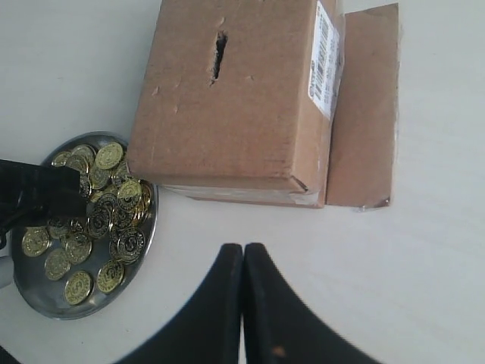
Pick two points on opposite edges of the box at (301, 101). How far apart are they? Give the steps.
Actual span ≈ 20.6 cm
Edge pixels: (143, 91), (394, 108)
Apparent span = √((394 - 143)² + (108 - 91)²) = 252 px
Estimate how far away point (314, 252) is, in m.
0.311
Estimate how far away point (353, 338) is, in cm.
28.3
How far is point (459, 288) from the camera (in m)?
0.267
